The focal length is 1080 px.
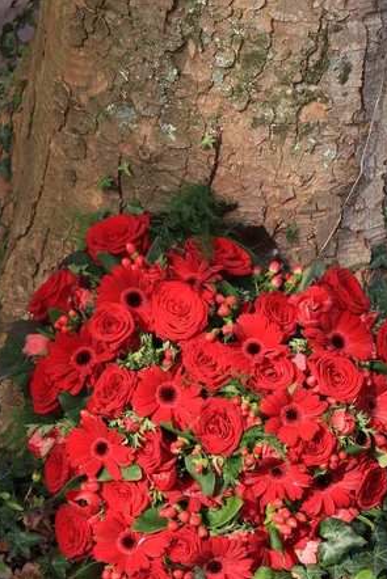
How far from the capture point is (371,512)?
2796mm

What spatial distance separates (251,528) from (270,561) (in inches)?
4.7

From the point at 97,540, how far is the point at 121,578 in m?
0.12

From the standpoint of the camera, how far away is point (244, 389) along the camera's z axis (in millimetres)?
2674

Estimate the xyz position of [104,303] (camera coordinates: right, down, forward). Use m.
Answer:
(-0.23, 0.04, 2.77)

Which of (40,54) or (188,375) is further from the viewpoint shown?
(40,54)

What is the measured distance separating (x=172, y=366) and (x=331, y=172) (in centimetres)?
70

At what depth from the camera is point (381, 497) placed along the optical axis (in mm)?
2767

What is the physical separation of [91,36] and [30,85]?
1.85 ft

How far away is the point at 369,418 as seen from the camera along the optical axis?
2.70 metres

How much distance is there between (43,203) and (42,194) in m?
0.03

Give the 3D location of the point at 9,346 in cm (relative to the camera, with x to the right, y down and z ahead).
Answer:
(-52, 16, 306)

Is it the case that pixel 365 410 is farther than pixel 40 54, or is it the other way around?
pixel 40 54

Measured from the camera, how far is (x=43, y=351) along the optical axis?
9.59 feet

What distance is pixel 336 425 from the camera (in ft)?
8.65

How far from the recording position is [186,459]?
2649mm

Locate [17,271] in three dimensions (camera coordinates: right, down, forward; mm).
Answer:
(-541, -54, 3336)

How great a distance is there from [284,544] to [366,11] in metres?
1.38

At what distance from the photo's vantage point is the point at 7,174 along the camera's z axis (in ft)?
11.7

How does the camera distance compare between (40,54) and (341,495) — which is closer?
(341,495)

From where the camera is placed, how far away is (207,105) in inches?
113
